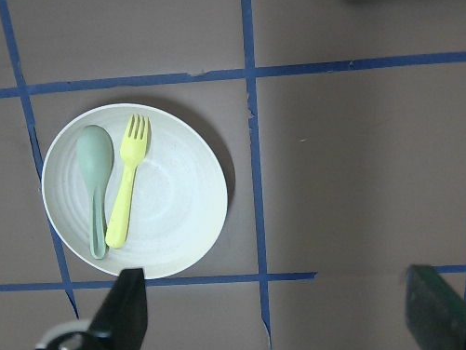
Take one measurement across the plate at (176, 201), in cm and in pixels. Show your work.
Actual span ≈ 19.9 cm
Edges: (41, 180), (227, 200)
Span in the image = sqrt((227 - 41)^2 + (200 - 180)^2) = 187 px
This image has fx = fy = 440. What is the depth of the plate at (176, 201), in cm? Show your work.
Distance from the camera = focal length * actual span / span in the image = 440 * 19.9 / 187 = 46.8 cm
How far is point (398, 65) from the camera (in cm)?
42.9
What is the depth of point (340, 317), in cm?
52.2
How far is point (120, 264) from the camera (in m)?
0.498
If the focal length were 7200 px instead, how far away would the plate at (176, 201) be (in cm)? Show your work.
Distance from the camera = focal length * actual span / span in the image = 7200 * 19.9 / 187 = 766.2 cm
